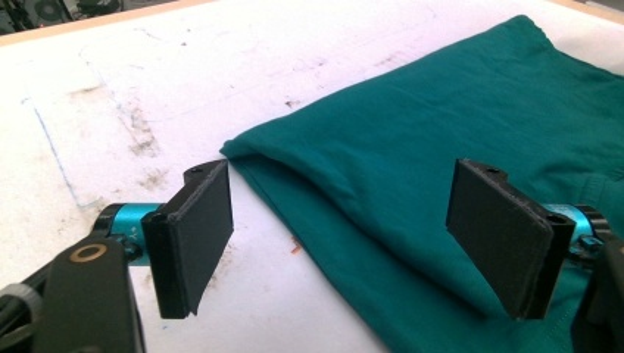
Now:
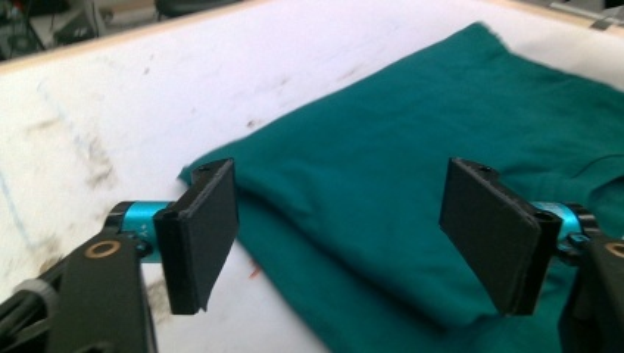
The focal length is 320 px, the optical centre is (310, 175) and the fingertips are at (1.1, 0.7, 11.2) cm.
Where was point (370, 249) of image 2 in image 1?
[412, 234]
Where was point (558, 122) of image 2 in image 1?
[601, 124]
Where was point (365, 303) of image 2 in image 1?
[406, 286]
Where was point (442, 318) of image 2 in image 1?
[484, 305]
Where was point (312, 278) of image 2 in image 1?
[353, 258]
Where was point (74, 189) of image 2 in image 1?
[118, 154]
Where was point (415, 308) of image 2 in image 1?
[457, 294]
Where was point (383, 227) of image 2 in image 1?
[425, 214]
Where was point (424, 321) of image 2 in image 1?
[464, 307]
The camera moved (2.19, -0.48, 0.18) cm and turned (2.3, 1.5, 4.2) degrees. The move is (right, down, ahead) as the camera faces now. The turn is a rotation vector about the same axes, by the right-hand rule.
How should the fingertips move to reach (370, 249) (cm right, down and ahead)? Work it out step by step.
Same point in image 1: (412, 234)
Lens distortion: small
With the camera's turn undone = (412, 234) rotated by (-2.3, -1.5, -4.2) degrees = (408, 239)
Disparity in x = 408 − 370 = 38 px
Pixels from centre = 408 − 310 = 98 px
Depth = (focal length × move right − pixels from centre × move ahead) / disparity = (320 × 2.19 − 98 × 0.18) / 38 = (700.8 − 17.64) / 38 = 683.16 / 38 = 18.0 cm
Right of the camera = (x − centre x) × depth / focal length = (370 − 310) × 18.0 / 320 = 3.4 cm
Down from the camera = (y − centre y) × depth / focal length = (249 − 175) × 18.0 / 320 = 4.2 cm
Offset = (right, down, depth) − fingertips = (3.4, 4.2, 18.0) − (1.1, 0.7, 11.2) = (2.3, 3.5, 6.8) cm
Between the fingers? no
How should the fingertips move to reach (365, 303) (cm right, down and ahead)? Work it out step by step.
Same point in image 1: (406, 286)
Lens distortion: small
With the camera's turn undone = (406, 286) rotated by (-2.3, -1.5, -4.2) degrees = (407, 293)
Disparity in x = 407 − 365 = 42 px
Pixels from centre = 407 − 310 = 97 px
Depth = (focal length × move right − pixels from centre × move ahead) / disparity = (320 × 2.19 − 97 × 0.18) / 42 = (700.8 − 17.46) / 42 = 683.34 / 42 = 16.3 cm
Right of the camera = (x − centre x) × depth / focal length = (365 − 310) × 16.3 / 320 = 2.8 cm
Down from the camera = (y − centre y) × depth / focal length = (303 − 175) × 16.3 / 320 = 6.5 cm
Offset = (right, down, depth) − fingertips = (2.8, 6.5, 16.3) − (1.1, 0.7, 11.2) = (1.7, 5.8, 5.1) cm
Between the fingers? no
